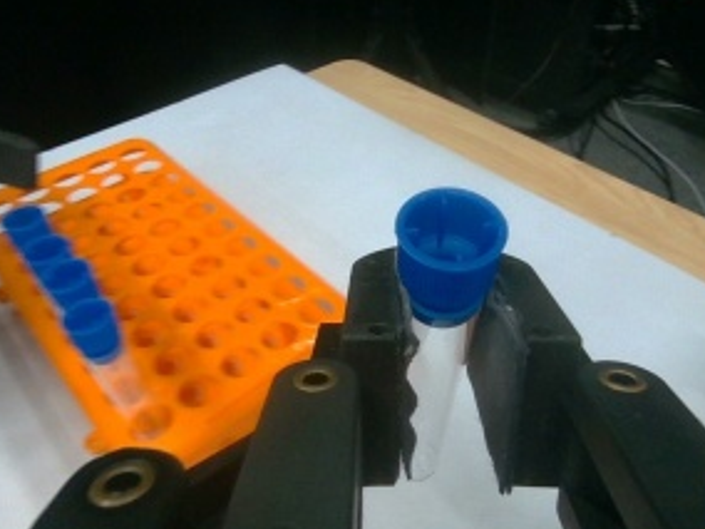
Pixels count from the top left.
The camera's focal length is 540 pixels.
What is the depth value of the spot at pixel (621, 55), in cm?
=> 165.6 cm
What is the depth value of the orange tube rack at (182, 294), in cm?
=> 28.4 cm
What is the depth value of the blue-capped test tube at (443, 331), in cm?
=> 7.8 cm
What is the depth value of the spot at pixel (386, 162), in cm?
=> 45.2 cm
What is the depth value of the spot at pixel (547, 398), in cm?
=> 7.1 cm
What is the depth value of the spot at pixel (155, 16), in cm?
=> 110.8 cm
